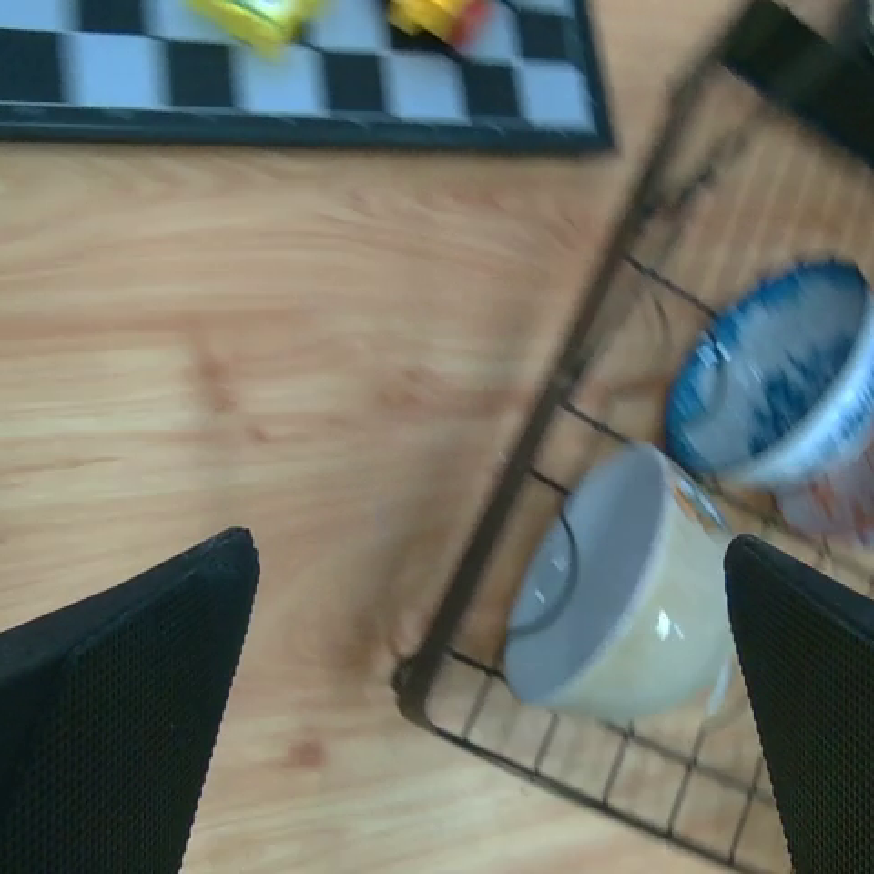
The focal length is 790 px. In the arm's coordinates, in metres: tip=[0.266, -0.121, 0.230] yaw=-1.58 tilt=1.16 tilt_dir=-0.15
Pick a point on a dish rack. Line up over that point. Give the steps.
Dish rack: pixel (807, 164)
Spot straight below the gripper: (343, 606)
Offset right in the picture ≈ 0.268 m
Offset up in the picture ≈ 0.280 m
Picture right, in the arm's axes = (cos(yaw), sin(yaw)) = (cos(-1.58), sin(-1.58)) = (-0.009, -1.000)
Picture up, in the arm's axes = (-sin(yaw), cos(yaw)) = (1.000, -0.009)
Move = offset right * picture right + offset up * picture up = 0.268 * (-0.009, -1.000) + 0.280 * (1.000, -0.009) = (0.278, -0.271) m
New position = tip + move = (0.266, -0.121) + (0.278, -0.271) = (0.544, -0.392) m
Length of the move = sqrt(0.278^2 + (-0.271)^2) = 0.388 m
Lined up before moving (within 0.02 m)? 0.388 >= 0.02, so no
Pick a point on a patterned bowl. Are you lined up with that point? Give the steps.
Patterned bowl: pixel (780, 386)
Spot straight below the gripper: (343, 606)
Offset right in the picture ≈ 0.207 m
Offset up in the picture ≈ 0.115 m
Picture right, in the arm's axes = (cos(yaw), sin(yaw)) = (cos(-1.58), sin(-1.58)) = (-0.009, -1.000)
Picture up, in the arm's axes = (-sin(yaw), cos(yaw)) = (1.000, -0.009)
Move = offset right * picture right + offset up * picture up = 0.207 * (-0.009, -1.000) + 0.115 * (1.000, -0.009) = (0.113, -0.208) m
New position = tip + move = (0.266, -0.121) + (0.113, -0.208) = (0.379, -0.329) m
Length of the move = sqrt(0.113^2 + (-0.208)^2) = 0.237 m
Lined up (within 0.02 m)? 0.237 >= 0.02, so no
